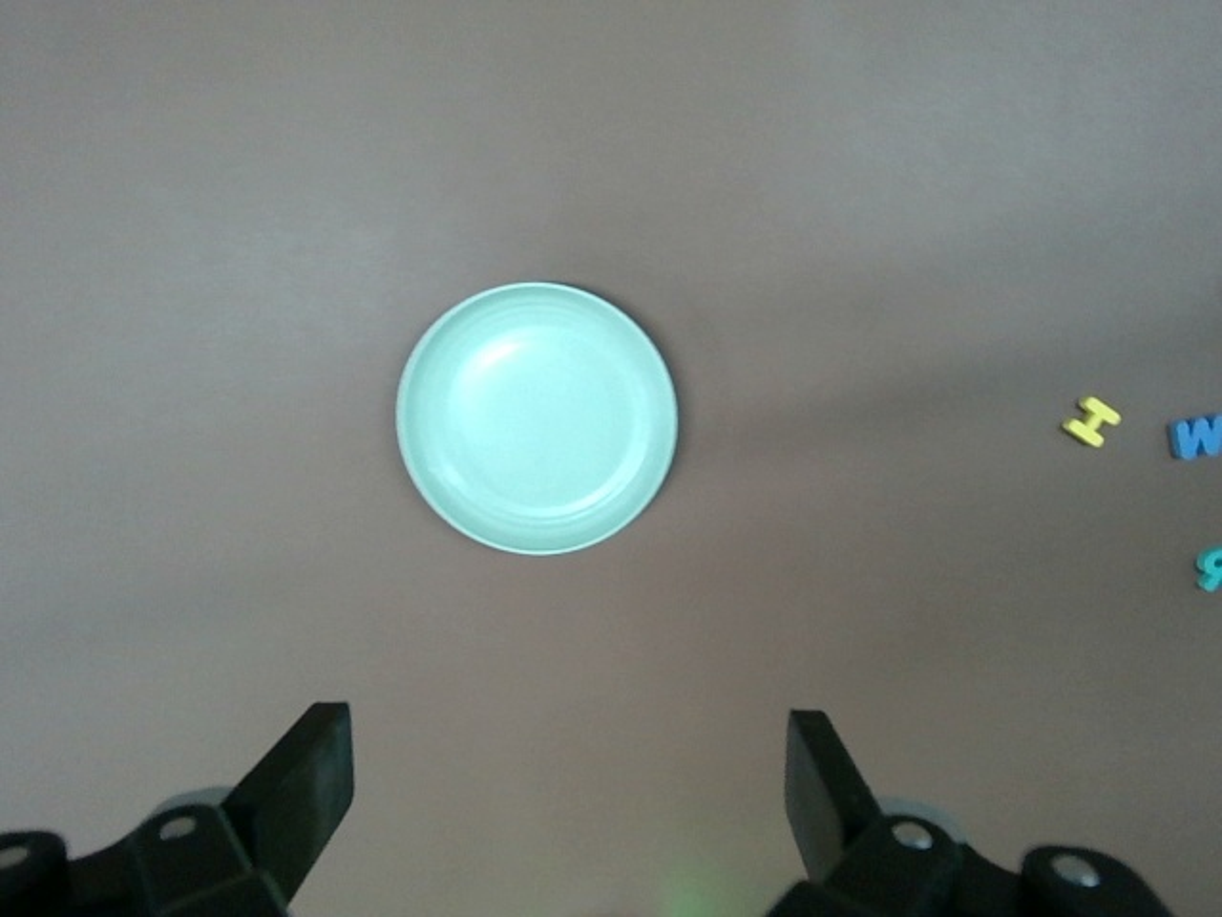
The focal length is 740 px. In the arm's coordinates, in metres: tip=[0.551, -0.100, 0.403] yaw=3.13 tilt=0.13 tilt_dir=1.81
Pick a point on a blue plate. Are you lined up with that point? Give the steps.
Blue plate: pixel (537, 411)
Where the gripper would land: (586, 437)
Error right in the image ≈ -0.035 m
Error up in the image ≈ 0.020 m
Image right, in the arm's axes = (cos(yaw), sin(yaw)) = (cos(3.13), sin(3.13)) = (-1.000, 0.012)
Image up, in the arm's axes = (-sin(yaw), cos(yaw)) = (-0.012, -1.000)
Move = error right · image right + error up · image up = -0.035 · (-1.000, 0.012) + 0.020 · (-0.012, -1.000) = (0.035, -0.020) m
Target = tip + move = (0.551, -0.100) + (0.035, -0.020) = (0.586, -0.120) m
Length of the move = √(0.035² + (-0.020)²) = 0.040 m
Lined up (within 0.02 m)? 0.040 ≥ 0.02, so no
